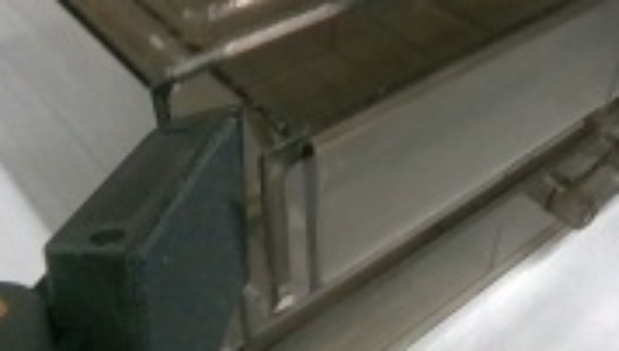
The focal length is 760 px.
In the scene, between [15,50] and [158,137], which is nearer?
[158,137]

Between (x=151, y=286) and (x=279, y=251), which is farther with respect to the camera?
(x=279, y=251)

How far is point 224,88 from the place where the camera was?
0.322 ft

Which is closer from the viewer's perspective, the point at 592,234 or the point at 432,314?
the point at 432,314

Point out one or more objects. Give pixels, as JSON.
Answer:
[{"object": "clear compartment box", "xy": [405, 33]}]

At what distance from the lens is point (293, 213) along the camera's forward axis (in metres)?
0.094

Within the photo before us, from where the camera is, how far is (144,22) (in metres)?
0.102

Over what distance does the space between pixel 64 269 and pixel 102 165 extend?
0.171ft

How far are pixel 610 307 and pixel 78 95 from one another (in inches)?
5.77

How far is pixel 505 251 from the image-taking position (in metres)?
0.193

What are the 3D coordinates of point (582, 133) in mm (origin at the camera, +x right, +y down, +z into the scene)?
(69, -10, 182)

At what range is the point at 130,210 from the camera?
0.072 m

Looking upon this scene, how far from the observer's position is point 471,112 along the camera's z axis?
4.85 inches

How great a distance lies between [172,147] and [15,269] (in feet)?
0.456

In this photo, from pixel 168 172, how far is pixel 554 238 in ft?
0.515

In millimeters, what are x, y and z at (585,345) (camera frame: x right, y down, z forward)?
(70, 43, 185)

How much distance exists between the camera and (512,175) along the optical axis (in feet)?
0.565

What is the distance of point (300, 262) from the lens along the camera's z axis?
0.101m
